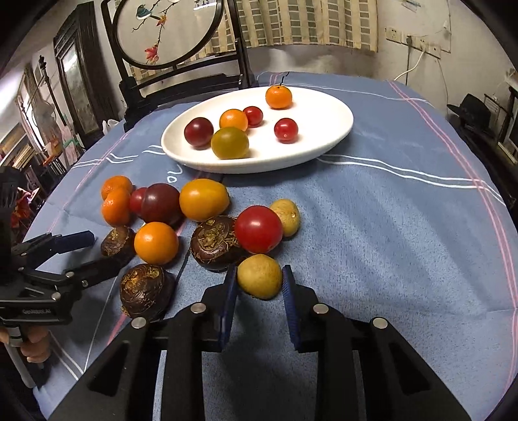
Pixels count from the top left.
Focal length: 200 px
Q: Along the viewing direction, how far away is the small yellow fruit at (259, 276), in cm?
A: 11.0 centimeters
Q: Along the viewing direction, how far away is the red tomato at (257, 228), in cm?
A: 11.6 centimeters
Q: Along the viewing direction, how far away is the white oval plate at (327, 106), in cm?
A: 25.5 centimeters
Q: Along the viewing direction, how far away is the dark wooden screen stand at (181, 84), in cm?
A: 38.2 centimeters
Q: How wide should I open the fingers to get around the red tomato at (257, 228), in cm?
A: 3.0 centimeters
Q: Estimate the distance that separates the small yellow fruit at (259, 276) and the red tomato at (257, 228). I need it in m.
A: 0.027 meters
